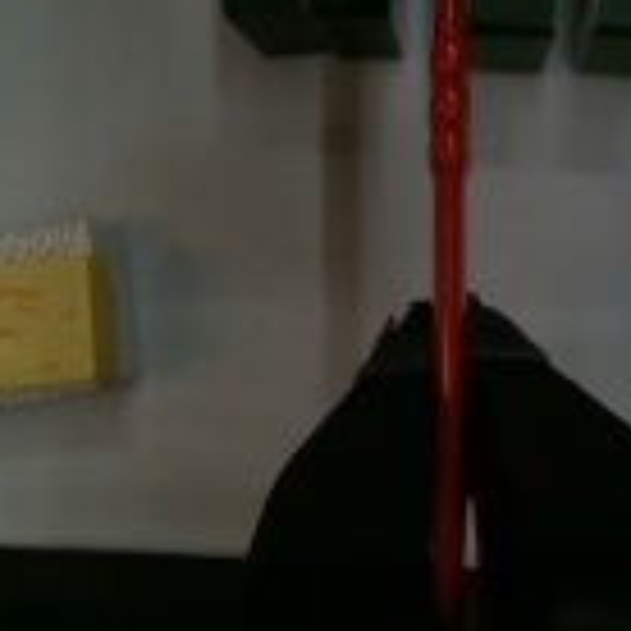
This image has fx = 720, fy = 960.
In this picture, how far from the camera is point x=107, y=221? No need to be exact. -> 0.22 m.
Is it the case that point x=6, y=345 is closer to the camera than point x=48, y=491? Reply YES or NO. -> YES.
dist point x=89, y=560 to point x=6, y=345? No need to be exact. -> 0.06 m.
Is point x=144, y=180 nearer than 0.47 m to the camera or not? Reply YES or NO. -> YES.
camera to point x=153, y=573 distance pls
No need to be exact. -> 0.22 m.
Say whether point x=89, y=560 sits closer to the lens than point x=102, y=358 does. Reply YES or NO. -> NO.
